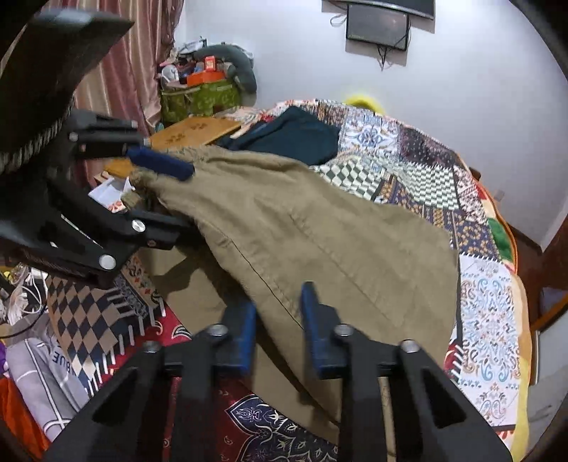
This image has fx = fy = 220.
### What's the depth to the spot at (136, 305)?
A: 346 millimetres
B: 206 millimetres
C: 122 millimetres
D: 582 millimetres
C

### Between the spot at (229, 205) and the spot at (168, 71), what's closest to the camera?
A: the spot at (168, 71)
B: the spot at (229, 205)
B

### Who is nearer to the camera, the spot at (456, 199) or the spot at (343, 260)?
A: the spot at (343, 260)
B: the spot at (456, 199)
A

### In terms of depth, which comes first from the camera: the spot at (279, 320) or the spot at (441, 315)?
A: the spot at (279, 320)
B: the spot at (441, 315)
A

